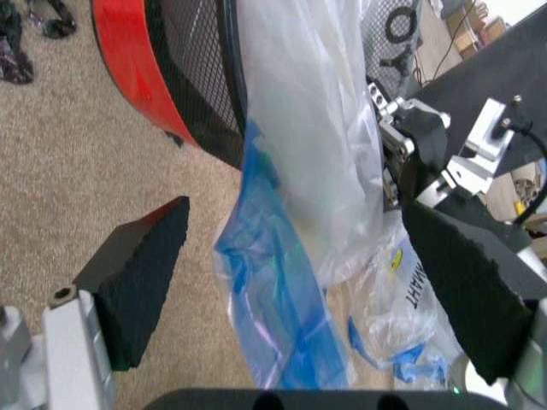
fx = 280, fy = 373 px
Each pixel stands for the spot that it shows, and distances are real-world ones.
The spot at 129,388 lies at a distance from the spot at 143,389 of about 2.1 cm.
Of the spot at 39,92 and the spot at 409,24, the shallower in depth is the spot at 409,24.
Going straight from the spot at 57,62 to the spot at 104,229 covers 19.3 cm.
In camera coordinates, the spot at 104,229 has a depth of 40.2 cm.
